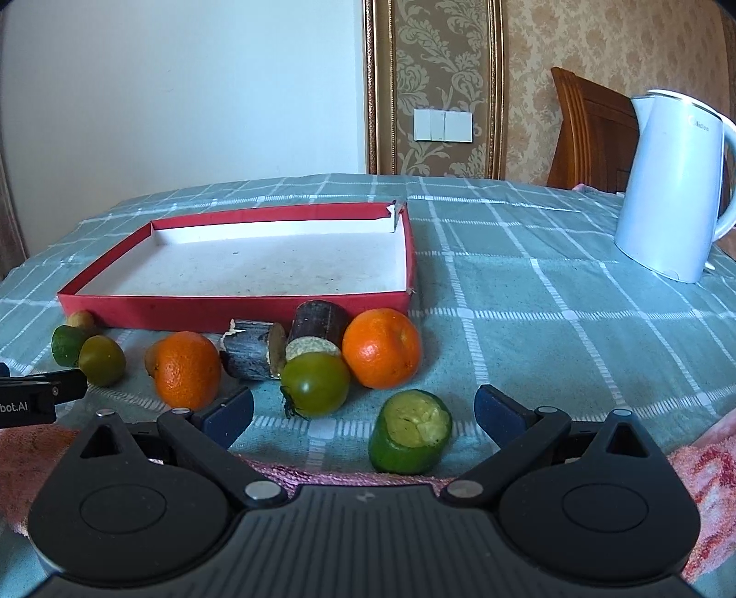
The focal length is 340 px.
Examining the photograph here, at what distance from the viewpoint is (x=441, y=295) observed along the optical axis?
267mm

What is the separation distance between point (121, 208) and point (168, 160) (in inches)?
10.66

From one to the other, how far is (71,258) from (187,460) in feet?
1.720

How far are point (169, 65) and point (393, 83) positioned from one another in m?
0.615

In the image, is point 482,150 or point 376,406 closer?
point 376,406

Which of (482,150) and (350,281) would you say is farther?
(482,150)

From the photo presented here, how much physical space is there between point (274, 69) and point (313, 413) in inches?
35.79

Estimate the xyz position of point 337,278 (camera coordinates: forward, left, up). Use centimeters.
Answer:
(29.0, 2.3, 2.4)

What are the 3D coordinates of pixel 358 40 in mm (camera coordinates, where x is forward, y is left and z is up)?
(692, 17, 688)

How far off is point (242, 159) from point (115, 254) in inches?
25.17

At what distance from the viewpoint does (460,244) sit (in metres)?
0.350

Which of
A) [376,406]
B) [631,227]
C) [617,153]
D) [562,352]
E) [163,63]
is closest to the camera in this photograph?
[376,406]

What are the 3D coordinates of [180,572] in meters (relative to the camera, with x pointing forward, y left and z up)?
(0.033, 0.026, -0.038)

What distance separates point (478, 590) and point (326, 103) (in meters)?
0.975

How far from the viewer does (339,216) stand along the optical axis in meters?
0.364

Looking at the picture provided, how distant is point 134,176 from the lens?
785 millimetres

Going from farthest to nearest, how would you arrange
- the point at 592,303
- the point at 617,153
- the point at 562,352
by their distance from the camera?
the point at 617,153 > the point at 592,303 > the point at 562,352

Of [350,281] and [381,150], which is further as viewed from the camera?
[381,150]

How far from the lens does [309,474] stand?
0.128 m

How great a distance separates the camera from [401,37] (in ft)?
2.190

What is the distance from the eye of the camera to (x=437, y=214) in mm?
435

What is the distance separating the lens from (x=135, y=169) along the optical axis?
775 millimetres

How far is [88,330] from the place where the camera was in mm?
207
